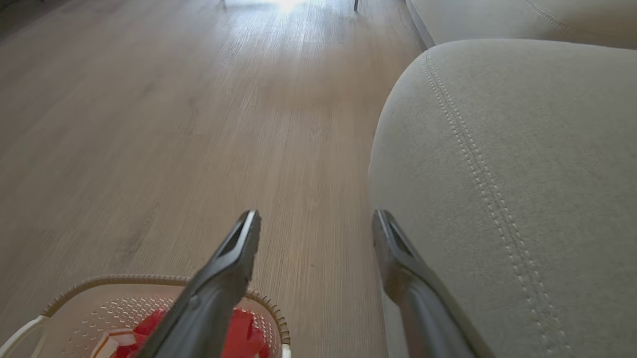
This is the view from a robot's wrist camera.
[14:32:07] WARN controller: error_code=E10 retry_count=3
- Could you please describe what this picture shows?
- A gripper with two dark fingers is above a wood-look floor, with a light basket holding something red at the lower left and a grey upholstered piece of furniture with stitched seams on the right.
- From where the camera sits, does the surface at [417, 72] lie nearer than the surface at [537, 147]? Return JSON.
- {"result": false}
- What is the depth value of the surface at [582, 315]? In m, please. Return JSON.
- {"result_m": 0.145}
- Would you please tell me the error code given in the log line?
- E10
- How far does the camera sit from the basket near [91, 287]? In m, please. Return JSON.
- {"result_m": 0.328}
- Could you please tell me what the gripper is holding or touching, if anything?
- It doesn't appear to be holding anything.
